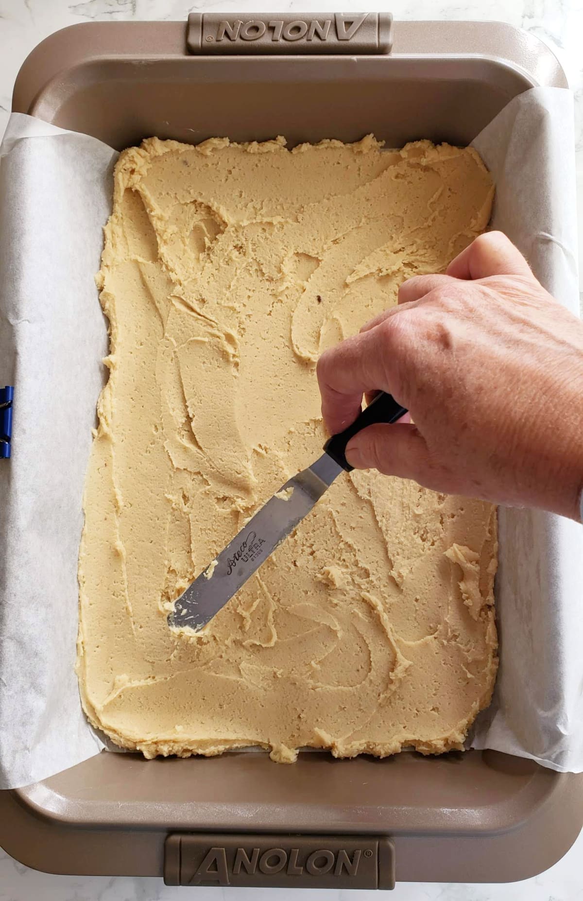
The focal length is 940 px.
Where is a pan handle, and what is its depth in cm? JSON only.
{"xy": [289, 32], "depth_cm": 47.1}
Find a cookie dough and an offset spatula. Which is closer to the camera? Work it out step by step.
Cookie dough: at (244, 433), depth ≈ 51.7 cm
Offset spatula: at (272, 524), depth ≈ 45.8 cm
Depths: 45.8 < 51.7
Closer to the camera: offset spatula
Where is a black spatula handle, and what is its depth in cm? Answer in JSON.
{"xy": [361, 422], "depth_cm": 42.4}
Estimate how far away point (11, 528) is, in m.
0.460
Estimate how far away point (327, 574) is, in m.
0.499
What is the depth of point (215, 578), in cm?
46.9
